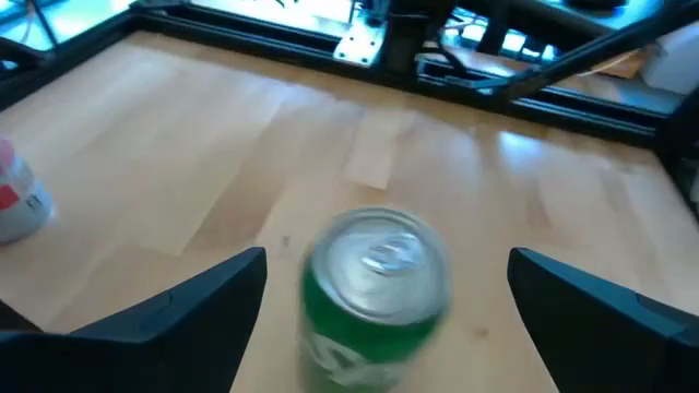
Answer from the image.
What lateral correction lines the TCP up with the can seen at (x=376, y=289)? Left: 0.1 centimeters.
I want to know how far the can seen at (x=376, y=289) is from the camera. 13.9 centimeters.
